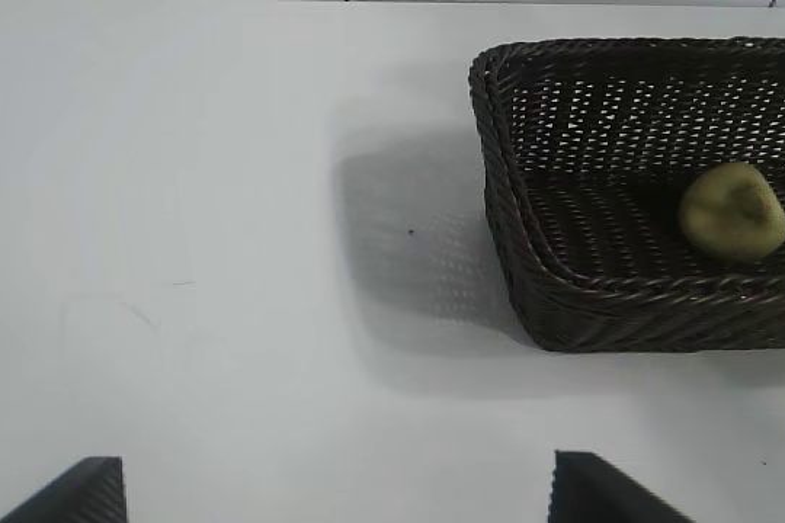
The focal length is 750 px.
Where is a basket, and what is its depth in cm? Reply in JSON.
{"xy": [510, 175], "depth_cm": 39.4}
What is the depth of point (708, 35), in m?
0.654
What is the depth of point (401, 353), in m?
0.432
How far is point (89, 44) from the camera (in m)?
0.601
